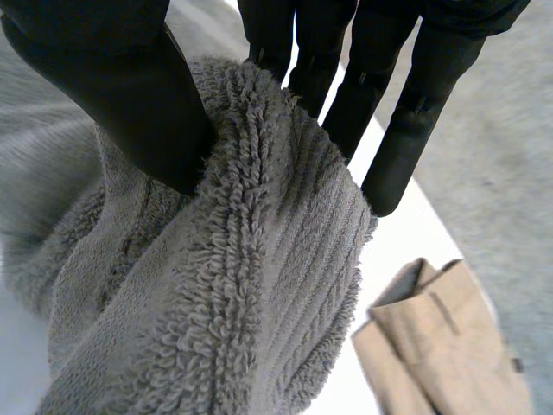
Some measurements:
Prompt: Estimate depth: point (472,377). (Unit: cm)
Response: 32.6

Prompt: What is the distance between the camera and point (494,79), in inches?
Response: 22.3

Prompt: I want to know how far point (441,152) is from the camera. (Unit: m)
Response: 0.644

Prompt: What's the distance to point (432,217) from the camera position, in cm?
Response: 65.5

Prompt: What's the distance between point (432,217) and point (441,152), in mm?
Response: 125

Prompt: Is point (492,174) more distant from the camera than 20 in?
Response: yes

